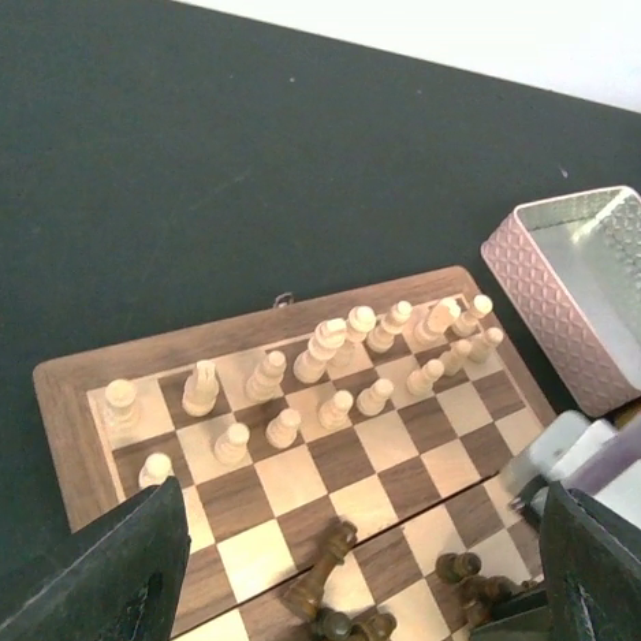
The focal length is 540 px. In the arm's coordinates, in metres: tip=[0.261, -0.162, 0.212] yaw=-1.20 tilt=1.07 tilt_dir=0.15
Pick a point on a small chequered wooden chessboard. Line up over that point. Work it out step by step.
Small chequered wooden chessboard: at (398, 470)
Where the gripper would land: (212, 612)
Gap right in the image ~ 0.090 m
Gap up in the image ~ 0.077 m
Image right, in the arm's axes = (cos(yaw), sin(yaw)) = (cos(-1.20), sin(-1.20)) = (0.362, -0.932)
Image up, in the arm's axes = (-sin(yaw), cos(yaw)) = (0.932, 0.362)
Move = gap right * image right + gap up * image up = 0.090 * (0.362, -0.932) + 0.077 * (0.932, 0.362) = (0.104, -0.056) m
Goal = tip + move = (0.261, -0.162) + (0.104, -0.056) = (0.365, -0.218) m
Distance to move = sqrt(0.104**2 + (-0.056)**2) = 0.118 m
Lined up before the move (within 0.02 m)? 0.118 >= 0.02, so no
